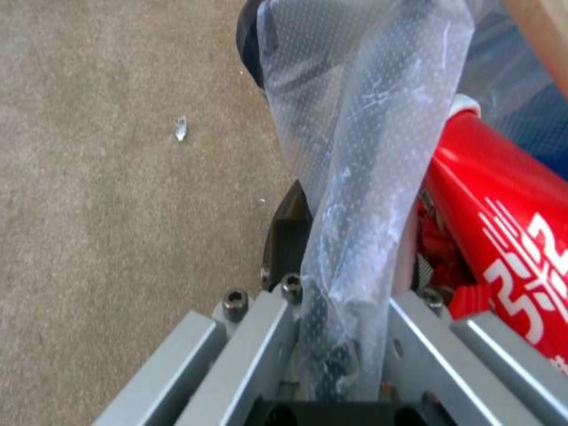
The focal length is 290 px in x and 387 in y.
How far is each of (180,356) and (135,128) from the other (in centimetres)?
49.6

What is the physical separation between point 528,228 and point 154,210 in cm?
45.1

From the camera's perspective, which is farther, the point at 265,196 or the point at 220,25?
the point at 220,25

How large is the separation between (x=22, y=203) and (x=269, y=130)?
38.8 cm

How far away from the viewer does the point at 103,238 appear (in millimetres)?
421

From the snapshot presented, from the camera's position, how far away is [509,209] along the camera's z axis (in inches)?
3.51

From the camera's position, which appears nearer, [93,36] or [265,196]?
[265,196]

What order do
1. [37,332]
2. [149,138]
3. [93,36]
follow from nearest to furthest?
[37,332] < [149,138] < [93,36]

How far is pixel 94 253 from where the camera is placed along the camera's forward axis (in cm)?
41.2

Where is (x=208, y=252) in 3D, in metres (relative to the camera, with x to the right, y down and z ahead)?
(-0.113, 0.042, 0.435)

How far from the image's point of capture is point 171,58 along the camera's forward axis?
0.555m

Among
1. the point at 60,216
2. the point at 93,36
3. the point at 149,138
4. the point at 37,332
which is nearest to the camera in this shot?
the point at 37,332

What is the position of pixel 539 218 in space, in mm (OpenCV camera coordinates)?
(77, 1, 86)

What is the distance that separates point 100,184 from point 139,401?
0.469m

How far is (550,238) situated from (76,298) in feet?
1.576

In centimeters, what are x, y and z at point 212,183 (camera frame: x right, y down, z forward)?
(-11.7, -4.0, 47.4)

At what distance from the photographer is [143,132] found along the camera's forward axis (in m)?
0.490

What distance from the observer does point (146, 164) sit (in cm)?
47.0

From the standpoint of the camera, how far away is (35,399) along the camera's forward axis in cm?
35.0

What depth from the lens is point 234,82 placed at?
55.2cm

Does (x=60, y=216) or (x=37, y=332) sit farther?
(x=60, y=216)

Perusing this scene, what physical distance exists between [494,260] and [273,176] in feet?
1.357

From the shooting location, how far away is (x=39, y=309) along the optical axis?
380 mm
